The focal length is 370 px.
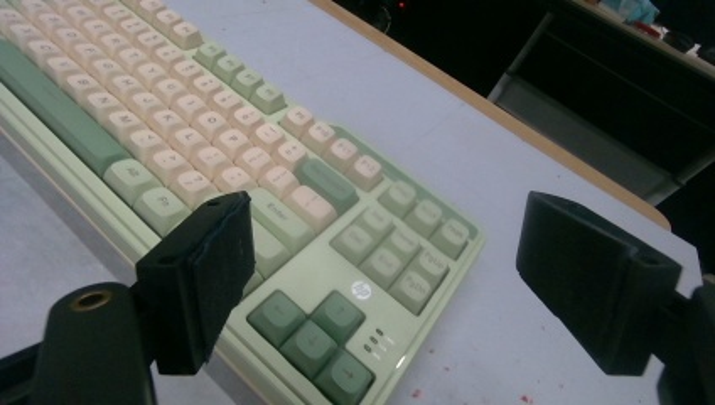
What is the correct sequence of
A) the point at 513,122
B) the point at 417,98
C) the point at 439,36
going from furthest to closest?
the point at 439,36 → the point at 513,122 → the point at 417,98

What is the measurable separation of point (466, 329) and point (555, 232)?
0.492 feet

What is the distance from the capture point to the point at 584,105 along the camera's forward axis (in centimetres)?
142.3

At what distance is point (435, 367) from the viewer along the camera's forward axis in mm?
195

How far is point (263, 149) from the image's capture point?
218 millimetres

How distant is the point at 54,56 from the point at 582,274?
281 mm

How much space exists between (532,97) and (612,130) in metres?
0.33

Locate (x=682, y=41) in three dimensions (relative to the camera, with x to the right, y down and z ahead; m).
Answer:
(0.941, -0.466, 1.055)

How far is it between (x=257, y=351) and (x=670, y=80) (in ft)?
5.35

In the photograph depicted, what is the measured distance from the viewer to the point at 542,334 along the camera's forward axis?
0.774ft

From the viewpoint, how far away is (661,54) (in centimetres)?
105.1

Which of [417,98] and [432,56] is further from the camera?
[432,56]

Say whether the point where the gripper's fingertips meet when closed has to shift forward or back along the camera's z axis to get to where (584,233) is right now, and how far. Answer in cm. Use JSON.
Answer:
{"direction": "back", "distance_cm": 3.5}

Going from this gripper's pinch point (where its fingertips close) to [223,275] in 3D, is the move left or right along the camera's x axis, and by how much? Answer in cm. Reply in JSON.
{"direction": "left", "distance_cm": 3.8}

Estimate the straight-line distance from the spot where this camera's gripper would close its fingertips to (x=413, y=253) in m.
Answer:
0.09

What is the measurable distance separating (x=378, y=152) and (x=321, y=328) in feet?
0.43

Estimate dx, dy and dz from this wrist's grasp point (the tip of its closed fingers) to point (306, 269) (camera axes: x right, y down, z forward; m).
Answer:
(-0.034, 0.026, 0.067)

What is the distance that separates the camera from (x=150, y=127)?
20.6 cm

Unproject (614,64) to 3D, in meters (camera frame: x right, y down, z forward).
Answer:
(0.931, -0.496, 1.313)

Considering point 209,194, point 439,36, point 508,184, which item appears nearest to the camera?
point 209,194

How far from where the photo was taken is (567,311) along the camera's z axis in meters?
0.08

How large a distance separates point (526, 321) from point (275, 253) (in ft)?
0.56

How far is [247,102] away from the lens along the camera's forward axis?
0.24 meters

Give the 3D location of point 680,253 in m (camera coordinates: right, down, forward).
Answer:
(0.324, 0.052, 0.364)

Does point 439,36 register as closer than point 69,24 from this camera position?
No

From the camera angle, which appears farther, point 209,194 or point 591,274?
point 209,194

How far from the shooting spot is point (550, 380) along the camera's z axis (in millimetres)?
215
